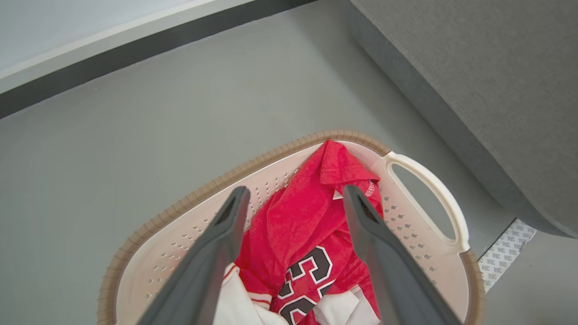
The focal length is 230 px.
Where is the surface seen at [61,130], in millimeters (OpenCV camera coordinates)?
(-381, -54, 378)

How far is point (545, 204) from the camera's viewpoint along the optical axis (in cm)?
27.8

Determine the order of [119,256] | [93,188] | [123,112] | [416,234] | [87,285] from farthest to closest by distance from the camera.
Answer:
[123,112] → [93,188] → [87,285] → [416,234] → [119,256]

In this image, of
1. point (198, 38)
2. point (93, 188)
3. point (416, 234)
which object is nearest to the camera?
point (416, 234)

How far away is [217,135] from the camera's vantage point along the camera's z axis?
0.402m

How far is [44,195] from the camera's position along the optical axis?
33.6cm

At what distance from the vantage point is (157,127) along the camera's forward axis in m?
0.397

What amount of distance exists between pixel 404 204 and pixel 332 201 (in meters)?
0.080

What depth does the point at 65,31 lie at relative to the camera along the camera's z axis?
346mm

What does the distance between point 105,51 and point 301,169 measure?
15.93 inches

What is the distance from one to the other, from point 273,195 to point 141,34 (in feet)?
1.219

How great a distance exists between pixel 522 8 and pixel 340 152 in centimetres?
22.9

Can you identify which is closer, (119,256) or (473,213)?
(119,256)

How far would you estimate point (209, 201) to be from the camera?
219mm

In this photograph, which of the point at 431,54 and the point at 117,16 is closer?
the point at 431,54

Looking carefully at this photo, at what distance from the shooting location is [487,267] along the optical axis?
0.346m

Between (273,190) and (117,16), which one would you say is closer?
(273,190)

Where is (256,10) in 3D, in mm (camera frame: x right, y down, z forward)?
(-69, -320, 495)

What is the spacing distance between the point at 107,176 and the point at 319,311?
0.369 meters

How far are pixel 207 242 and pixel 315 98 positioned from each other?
41.0 centimetres

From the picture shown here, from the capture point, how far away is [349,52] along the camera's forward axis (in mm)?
504

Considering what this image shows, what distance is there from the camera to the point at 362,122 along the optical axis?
43.9 centimetres

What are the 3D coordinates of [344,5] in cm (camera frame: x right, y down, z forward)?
(10.2, -28.8, 43.1)
